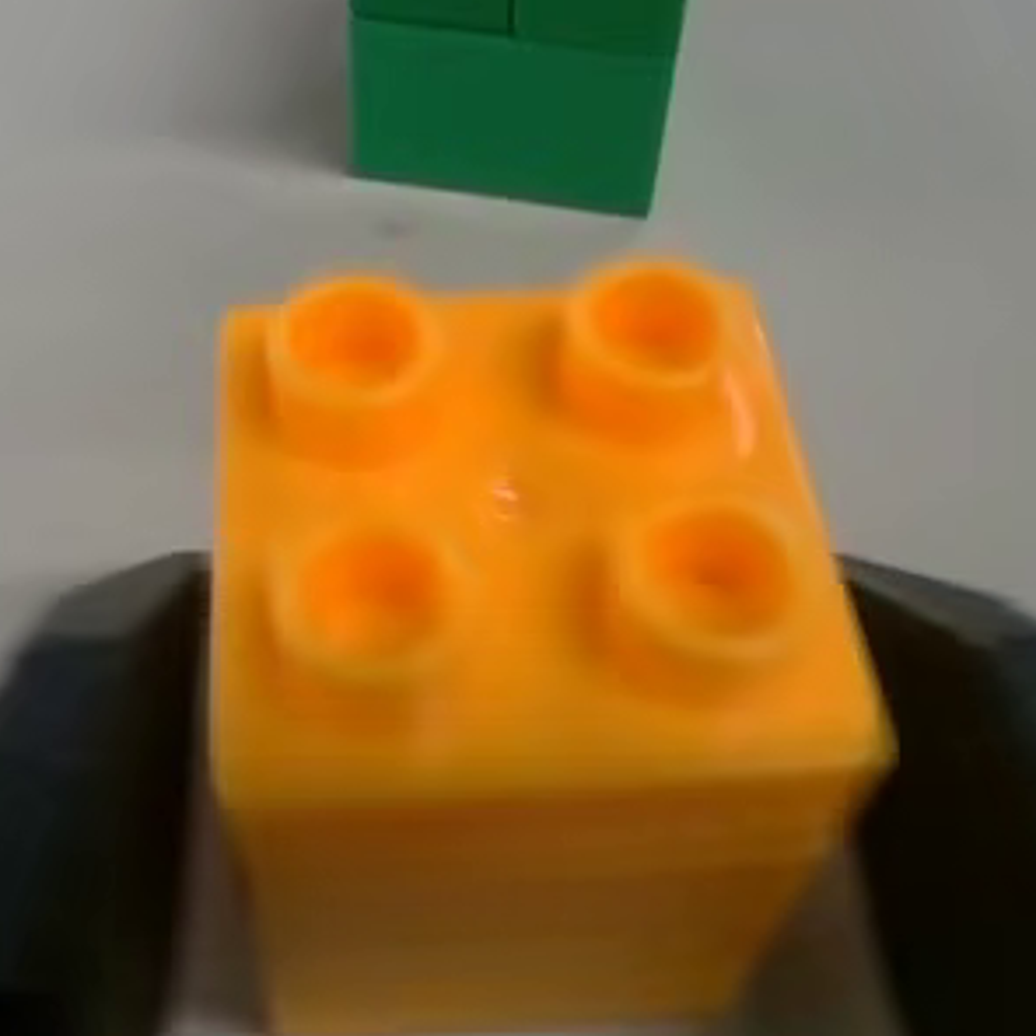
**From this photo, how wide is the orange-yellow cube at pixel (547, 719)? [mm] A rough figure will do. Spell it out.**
Thirty-four millimetres.

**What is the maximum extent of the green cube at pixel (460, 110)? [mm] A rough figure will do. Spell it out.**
Twenty-eight millimetres.

